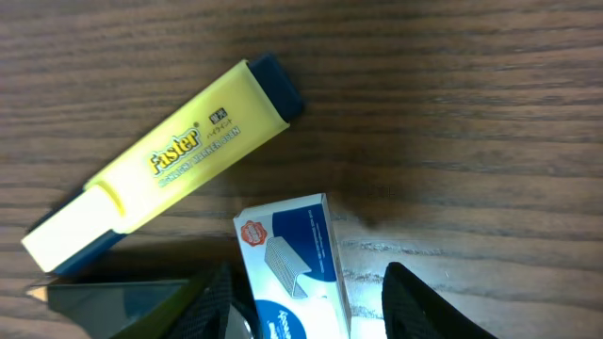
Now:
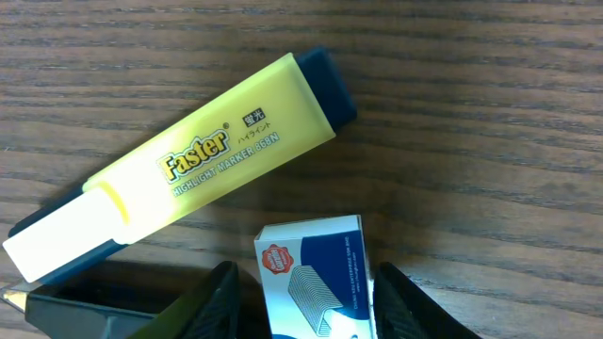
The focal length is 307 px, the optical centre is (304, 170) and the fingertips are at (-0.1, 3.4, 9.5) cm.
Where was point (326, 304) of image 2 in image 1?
[298, 269]
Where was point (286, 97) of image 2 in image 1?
[243, 97]
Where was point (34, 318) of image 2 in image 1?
[56, 305]
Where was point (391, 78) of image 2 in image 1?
[334, 73]
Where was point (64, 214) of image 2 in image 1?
[69, 212]
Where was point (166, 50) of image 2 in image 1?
[145, 67]
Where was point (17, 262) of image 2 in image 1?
[35, 256]
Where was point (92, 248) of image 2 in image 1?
[95, 238]
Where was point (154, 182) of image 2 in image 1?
[142, 177]
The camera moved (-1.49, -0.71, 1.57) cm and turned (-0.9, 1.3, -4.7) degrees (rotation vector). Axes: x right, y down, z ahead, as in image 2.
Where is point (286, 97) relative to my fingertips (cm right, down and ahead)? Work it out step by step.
In image 1: (243, 97)
Lens distortion: small
With the camera's turn undone = (243, 97) rotated by (0.9, -1.3, 4.7) degrees = (242, 86)
Shift in x = 242 − 286 = -44 px
Pixels from centre = 242 − 304 = -62 px
Depth = (focal length × move right − pixels from centre × move ahead) ÷ shift = (307 × (-1.49) − (-62) × 1.57) ÷ (-44) = (-457.43 − (-97.34)) ÷ (-44) = -360.09 ÷ (-44) = 8.2 cm
Right of the camera = (x − centre x) × depth ÷ focal length = (286 − 304) × 8.2 ÷ 307 = -0.5 cm
Down from the camera = (y − centre y) × depth ÷ focal length = (97 − 170) × 8.2 ÷ 307 = -1.9 cm
Offset = (right, down, depth) − fingertips = (-0.5, -1.9, 8.2) − (-0.1, 3.4, 9.5) = (-0.4, -5.3, -1.3) cm
Between the fingers? no
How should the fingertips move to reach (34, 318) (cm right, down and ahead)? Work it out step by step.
In image 1: (56, 305)
Lens distortion: small
With the camera's turn undone = (56, 305) rotated by (0.9, -1.3, 4.7) degrees = (36, 281)
Shift in y = 281 − 318 = -37 px
Pixels from centre = 281 − 170 = 111 px
Depth = (focal length × move down − pixels from centre × move ahead) ÷ shift = (307 × (-0.71) − 111 × 1.57) ÷ (-37) = (-217.97 − 174.27) ÷ (-37) = -392.24 ÷ (-37) = 10.6 cm
Right of the camera = (x − centre x) × depth ÷ focal length = (34 − 304) × 10.6 ÷ 307 = -9.3 cm
Down from the camera = (y − centre y) × depth ÷ focal length = (318 − 170) × 10.6 ÷ 307 = 5.1 cm
Offset = (right, down, depth) − fingertips = (-9.3, 5.1, 10.6) − (-0.1, 3.4, 9.5) = (-9.2, 1.7, 1.1) cm
Between the fingers? no
